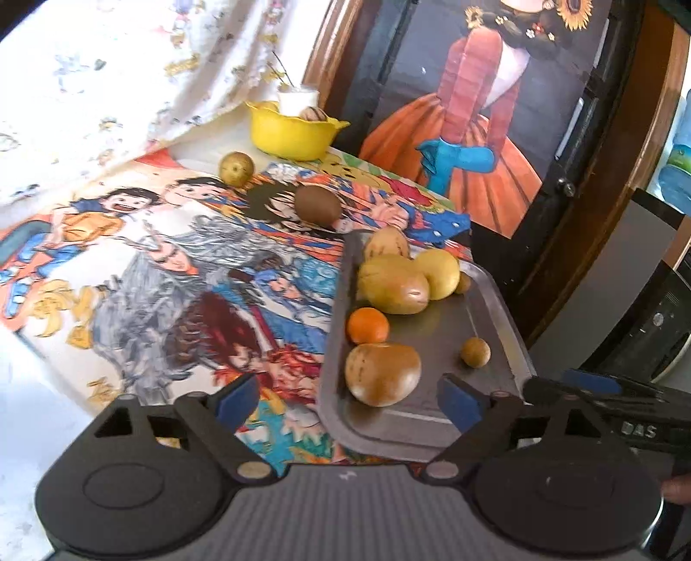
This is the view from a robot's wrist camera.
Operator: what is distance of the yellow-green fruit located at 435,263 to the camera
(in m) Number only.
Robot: 0.311
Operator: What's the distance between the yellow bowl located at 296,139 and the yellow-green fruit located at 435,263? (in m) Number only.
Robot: 0.399
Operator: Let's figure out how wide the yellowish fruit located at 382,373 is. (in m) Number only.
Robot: 0.048
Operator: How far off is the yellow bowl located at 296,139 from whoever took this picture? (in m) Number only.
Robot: 0.543
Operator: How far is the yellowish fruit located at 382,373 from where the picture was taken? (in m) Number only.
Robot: 0.191
